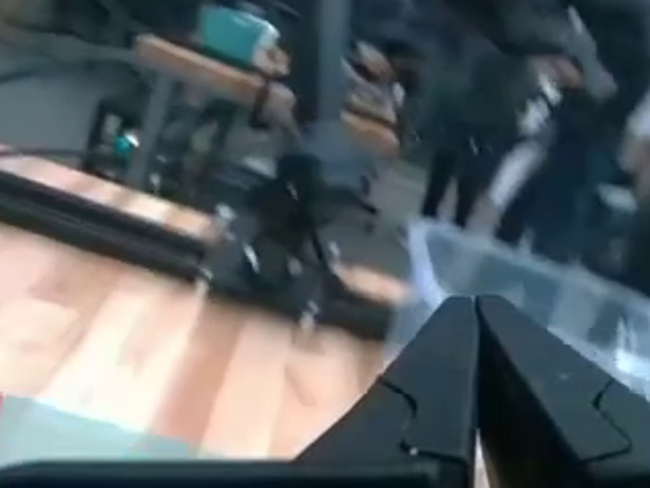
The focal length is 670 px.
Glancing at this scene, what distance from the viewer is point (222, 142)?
3187 millimetres

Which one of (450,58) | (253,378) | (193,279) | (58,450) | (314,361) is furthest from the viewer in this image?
(193,279)

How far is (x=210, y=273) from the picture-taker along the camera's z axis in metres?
0.663

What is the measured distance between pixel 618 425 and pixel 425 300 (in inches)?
15.87

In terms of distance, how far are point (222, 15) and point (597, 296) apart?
1805mm

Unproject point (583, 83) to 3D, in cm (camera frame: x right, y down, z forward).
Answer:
(17.5, -10.9, 42.7)

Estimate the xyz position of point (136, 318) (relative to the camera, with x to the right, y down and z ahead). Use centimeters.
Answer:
(-15.8, 6.3, 59.8)

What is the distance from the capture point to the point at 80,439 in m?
0.369

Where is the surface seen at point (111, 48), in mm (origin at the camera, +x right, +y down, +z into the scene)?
(-1442, -1348, 4733)

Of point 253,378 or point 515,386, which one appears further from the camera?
point 253,378

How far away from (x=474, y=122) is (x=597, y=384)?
414 millimetres

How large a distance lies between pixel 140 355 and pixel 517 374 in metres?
0.510

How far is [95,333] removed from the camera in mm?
561

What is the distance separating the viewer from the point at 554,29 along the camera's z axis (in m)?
0.433

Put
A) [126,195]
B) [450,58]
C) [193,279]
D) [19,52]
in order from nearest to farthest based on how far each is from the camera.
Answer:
[450,58]
[193,279]
[126,195]
[19,52]

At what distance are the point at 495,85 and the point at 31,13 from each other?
491.3cm

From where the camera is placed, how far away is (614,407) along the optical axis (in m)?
0.065

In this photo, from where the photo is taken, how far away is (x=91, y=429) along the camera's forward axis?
14.40 inches

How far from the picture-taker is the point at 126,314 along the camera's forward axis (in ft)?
1.970

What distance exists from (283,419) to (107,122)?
229.1cm

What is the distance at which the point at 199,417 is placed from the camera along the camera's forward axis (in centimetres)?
50.6

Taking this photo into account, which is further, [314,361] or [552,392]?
[314,361]

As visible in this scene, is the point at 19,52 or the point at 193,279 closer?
the point at 193,279
